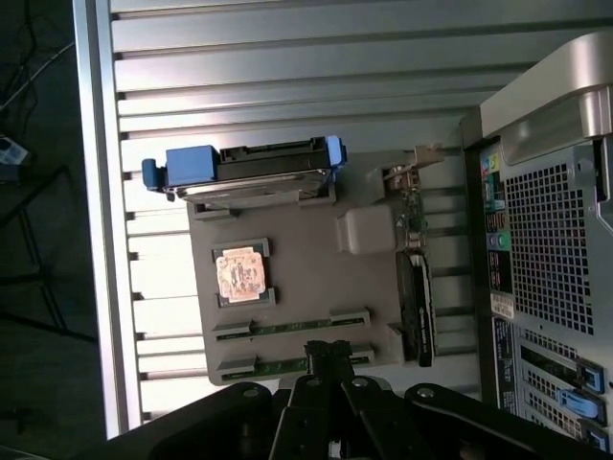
### Tell me the distance from the viewpoint to the surface at column 168, row 253. In cm, please. Use a full sentence.
The distance from the camera to the surface at column 168, row 253 comes out to 37.2 centimetres.

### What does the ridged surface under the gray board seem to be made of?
It seems to be made of metal, probably aluminum.

### How far off is the surface at column 546, row 26 from whoever took this picture? In cm, please. Use a full sentence.
Relative to the camera, the surface at column 546, row 26 sits at a depth of 37.4 centimetres.

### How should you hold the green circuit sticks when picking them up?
Gently, by their edges

### Give me the range from the camera to the ram near column 288, row 329. In cm, please. Use a full sentence.
The ram near column 288, row 329 lies at roughly 34.9 centimetres from the camera.

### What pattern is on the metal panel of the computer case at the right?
A grid of small holes

